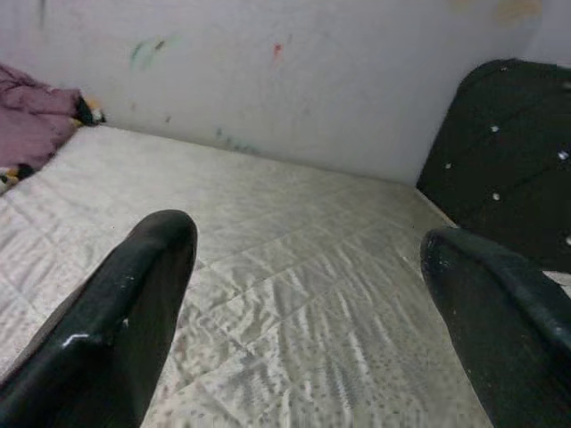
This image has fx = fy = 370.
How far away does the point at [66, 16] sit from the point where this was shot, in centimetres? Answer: 112 cm
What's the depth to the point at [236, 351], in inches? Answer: 22 in
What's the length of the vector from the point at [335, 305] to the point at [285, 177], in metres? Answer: 0.63 m
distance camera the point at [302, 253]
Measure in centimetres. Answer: 86 cm
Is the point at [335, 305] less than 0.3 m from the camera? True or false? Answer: false
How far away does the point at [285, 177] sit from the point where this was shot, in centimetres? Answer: 127 cm
